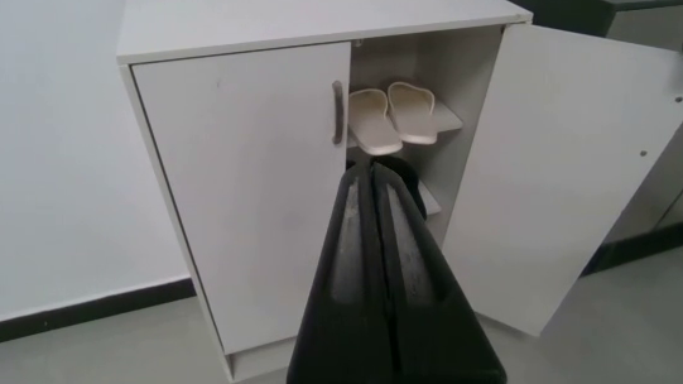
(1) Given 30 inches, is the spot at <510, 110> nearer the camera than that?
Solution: yes
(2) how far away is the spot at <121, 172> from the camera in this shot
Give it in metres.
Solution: Its depth is about 0.791 metres.
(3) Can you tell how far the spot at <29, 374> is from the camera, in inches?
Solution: Estimated at 36.3 inches.
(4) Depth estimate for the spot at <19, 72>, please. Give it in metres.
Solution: Around 0.634 metres.
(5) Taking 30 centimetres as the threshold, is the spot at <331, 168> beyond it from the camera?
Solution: yes
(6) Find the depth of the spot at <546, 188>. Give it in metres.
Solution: 0.680 metres or so.
